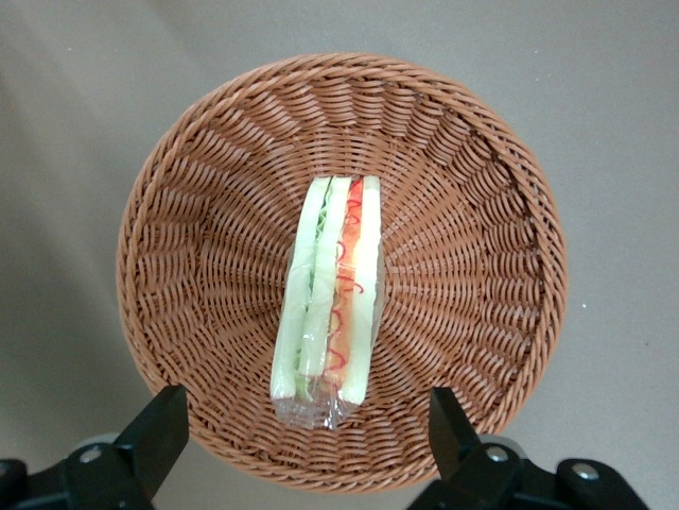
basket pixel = (x=212, y=191)
